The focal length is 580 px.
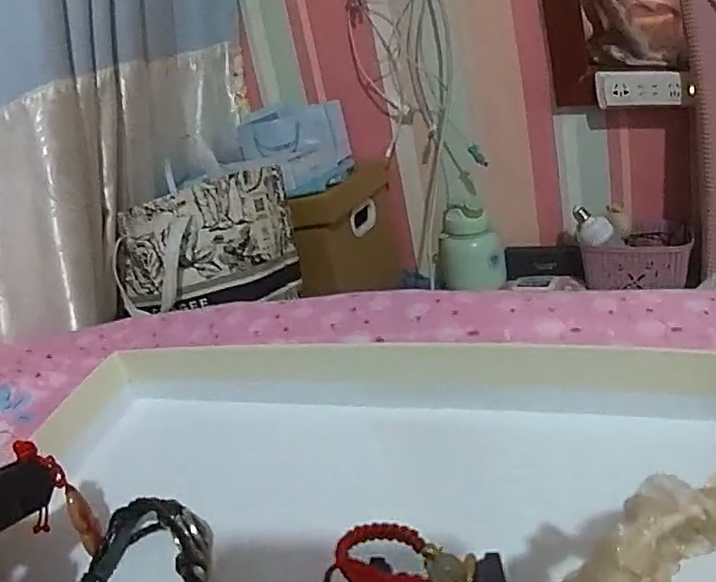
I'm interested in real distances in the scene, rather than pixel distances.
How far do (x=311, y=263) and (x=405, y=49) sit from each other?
0.42 meters

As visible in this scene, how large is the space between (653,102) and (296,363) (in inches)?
32.57

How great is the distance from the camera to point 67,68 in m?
0.58

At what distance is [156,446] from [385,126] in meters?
0.86

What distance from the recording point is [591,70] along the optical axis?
87.4 cm

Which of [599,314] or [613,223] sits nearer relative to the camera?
[599,314]

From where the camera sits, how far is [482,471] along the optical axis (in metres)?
0.21

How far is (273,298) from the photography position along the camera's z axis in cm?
77.4

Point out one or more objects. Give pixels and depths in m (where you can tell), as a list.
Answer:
- white tray [429, 360]: 0.242 m
- cream scrunchie [655, 565]: 0.094 m
- red braided bracelet [362, 548]

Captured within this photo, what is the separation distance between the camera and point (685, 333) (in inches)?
9.92

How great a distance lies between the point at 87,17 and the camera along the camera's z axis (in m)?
0.62

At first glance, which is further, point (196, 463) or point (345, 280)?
point (345, 280)

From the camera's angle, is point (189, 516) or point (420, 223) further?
point (420, 223)

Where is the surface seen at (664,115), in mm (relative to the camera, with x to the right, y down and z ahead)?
(500, -325, 860)

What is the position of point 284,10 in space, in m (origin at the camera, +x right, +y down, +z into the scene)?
(-0.148, -0.531, 0.995)

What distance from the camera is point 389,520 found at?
199mm

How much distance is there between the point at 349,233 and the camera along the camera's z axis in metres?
0.92

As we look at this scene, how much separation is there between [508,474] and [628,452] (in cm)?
4.8
